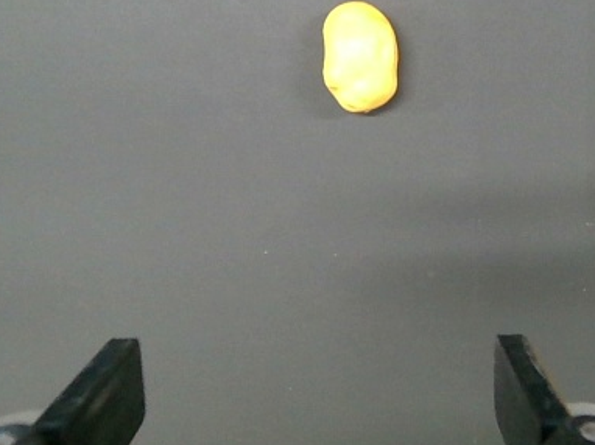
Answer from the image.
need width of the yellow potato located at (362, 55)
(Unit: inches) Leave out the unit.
2.5
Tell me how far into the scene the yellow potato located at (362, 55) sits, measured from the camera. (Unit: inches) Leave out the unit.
19.5
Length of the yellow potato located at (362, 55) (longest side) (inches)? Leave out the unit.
3.6
